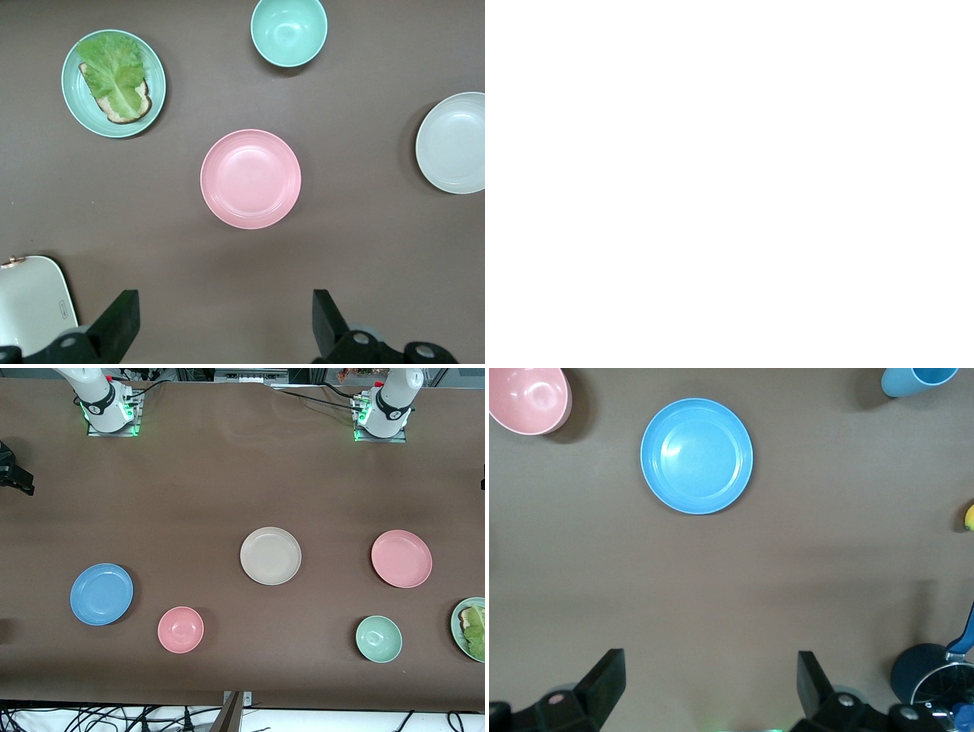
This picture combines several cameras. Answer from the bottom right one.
Question: What does the blue plate at 697,456 measure across?
Answer: roughly 202 mm

